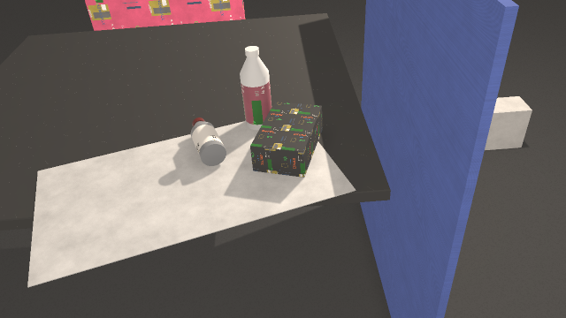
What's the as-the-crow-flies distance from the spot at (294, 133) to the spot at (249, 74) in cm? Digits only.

17.4

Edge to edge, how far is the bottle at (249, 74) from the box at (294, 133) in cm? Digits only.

1.2

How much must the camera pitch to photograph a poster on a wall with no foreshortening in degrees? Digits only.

37

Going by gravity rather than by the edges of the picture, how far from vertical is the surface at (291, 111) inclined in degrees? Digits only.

90

